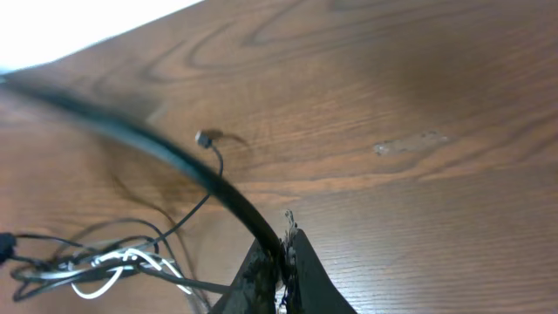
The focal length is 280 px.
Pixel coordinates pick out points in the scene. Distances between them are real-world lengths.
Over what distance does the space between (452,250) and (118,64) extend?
0.588m

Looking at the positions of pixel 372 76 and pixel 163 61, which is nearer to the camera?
pixel 372 76

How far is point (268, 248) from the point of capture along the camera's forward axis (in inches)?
3.26

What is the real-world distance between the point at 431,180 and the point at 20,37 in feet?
2.320

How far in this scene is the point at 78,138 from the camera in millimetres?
513

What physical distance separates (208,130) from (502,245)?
1.260 feet

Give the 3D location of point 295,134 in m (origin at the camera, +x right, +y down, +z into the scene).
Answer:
(0.025, -0.028, 0.380)

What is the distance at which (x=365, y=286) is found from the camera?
12.68 inches

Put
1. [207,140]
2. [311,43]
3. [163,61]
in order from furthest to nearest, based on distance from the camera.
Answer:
1. [163,61]
2. [207,140]
3. [311,43]

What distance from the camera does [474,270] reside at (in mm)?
292

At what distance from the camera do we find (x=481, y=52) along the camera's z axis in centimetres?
32.5

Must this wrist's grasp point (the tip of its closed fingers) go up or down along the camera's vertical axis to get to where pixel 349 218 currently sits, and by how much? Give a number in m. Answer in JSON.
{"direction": "down", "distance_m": 0.041}

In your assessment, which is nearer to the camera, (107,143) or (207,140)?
(207,140)

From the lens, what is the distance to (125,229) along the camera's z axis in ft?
1.456

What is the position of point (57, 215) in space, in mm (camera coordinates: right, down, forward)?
(-389, 107, 497)

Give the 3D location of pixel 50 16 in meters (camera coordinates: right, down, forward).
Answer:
(-0.377, -0.232, 0.466)

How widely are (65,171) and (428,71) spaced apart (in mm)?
606

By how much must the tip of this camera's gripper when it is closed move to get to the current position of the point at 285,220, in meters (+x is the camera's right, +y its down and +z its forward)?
(0.012, 0.048, 0.270)

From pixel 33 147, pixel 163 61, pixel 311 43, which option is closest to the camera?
pixel 311 43

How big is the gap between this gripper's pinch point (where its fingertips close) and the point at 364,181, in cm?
26.9

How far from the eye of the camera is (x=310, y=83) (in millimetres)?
386

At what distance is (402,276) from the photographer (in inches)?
12.27

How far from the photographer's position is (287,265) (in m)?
0.074

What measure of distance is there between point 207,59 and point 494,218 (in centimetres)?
43.3

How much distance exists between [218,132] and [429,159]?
281mm

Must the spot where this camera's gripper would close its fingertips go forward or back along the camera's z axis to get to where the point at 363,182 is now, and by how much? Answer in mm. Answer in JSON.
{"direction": "forward", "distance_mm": 247}

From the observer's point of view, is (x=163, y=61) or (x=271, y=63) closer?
(x=271, y=63)
